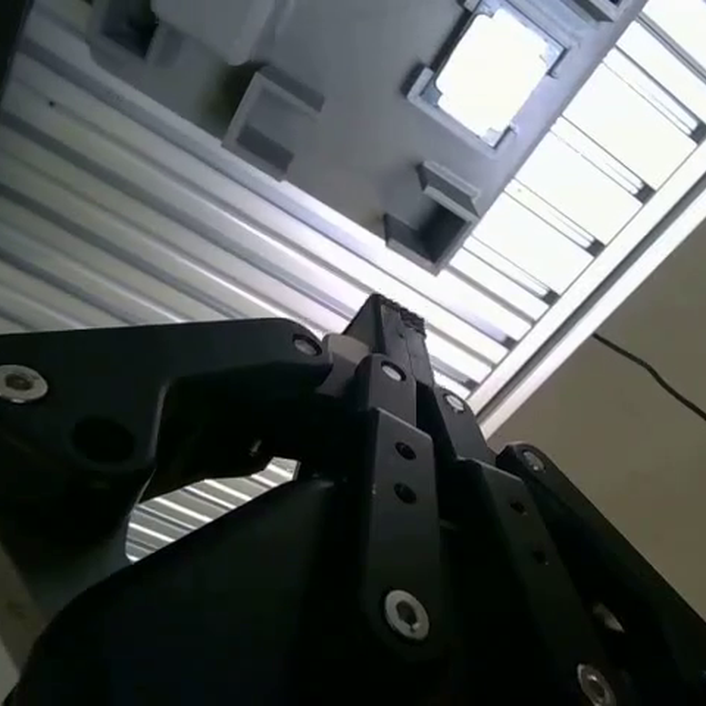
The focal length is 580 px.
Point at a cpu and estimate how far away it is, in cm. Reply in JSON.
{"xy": [494, 66], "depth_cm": 27.6}
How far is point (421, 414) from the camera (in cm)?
11.8
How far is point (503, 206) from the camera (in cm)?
33.4
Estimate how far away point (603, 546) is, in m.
0.099
